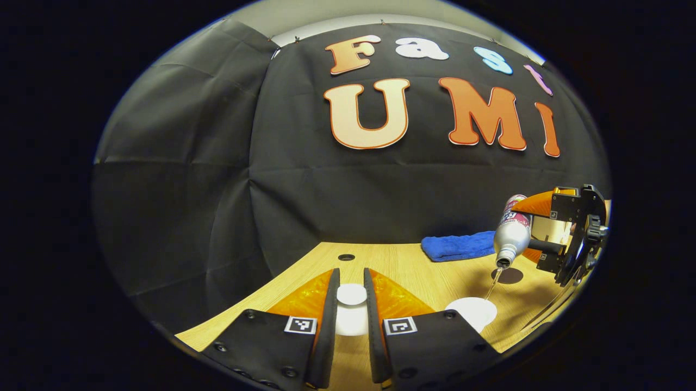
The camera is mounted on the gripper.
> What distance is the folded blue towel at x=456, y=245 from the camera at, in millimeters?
Maybe 488 mm.
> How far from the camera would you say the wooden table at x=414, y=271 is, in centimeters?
About 40.7 cm.
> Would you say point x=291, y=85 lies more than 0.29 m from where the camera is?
yes
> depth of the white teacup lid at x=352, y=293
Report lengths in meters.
About 0.099 m from the camera.
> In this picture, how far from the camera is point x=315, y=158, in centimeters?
Roughly 59.9 cm from the viewpoint.
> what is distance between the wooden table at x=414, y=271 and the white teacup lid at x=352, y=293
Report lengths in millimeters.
About 385 mm.
